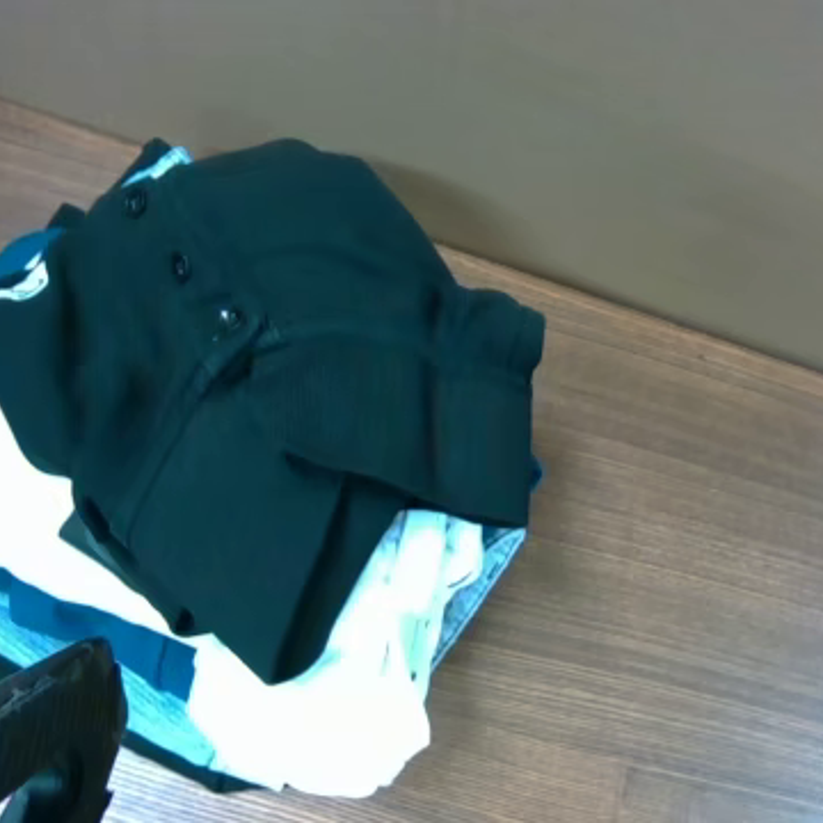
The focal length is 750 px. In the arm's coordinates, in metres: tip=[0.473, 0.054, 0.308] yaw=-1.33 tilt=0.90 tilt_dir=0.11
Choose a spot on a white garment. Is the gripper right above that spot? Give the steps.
White garment: pixel (321, 732)
Going straight down, the gripper lands at: (388, 725)
Gap right in the image: about -0.025 m
Gap up in the image: about -0.003 m
Image right, in the arm's axes = (cos(yaw), sin(yaw)) = (cos(-1.33), sin(-1.33)) = (0.238, -0.971)
Image up, in the arm's axes = (-sin(yaw), cos(yaw)) = (0.971, 0.238)
Move = gap right * image right + gap up * image up = -0.025 * (0.238, -0.971) + (-0.003) * (0.971, 0.238) = (-0.009, 0.024) m
Goal = tip + move = (0.473, 0.054) + (-0.009, 0.024) = (0.464, 0.078) m
Length of the move = sqrt((-0.009)^2 + 0.024^2) = 0.026 m
Lined up (within 0.02 m)? 0.026 >= 0.02, so no
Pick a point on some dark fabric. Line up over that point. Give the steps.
Dark fabric: pixel (261, 378)
Going straight down, the gripper lands at: (388, 725)
Gap right in the image: about -0.056 m
Gap up in the image: about 0.112 m
Image right, in the arm's axes = (cos(yaw), sin(yaw)) = (cos(-1.33), sin(-1.33)) = (0.238, -0.971)
Image up, in the arm's axes = (-sin(yaw), cos(yaw)) = (0.971, 0.238)
Move = gap right * image right + gap up * image up = -0.056 * (0.238, -0.971) + 0.112 * (0.971, 0.238) = (0.095, 0.081) m
Goal = tip + move = (0.473, 0.054) + (0.095, 0.081) = (0.568, 0.135) m
Length of the move = sqrt(0.095^2 + 0.081^2) = 0.125 m
Lined up before the move (within 0.02 m)? 0.125 >= 0.02, so no
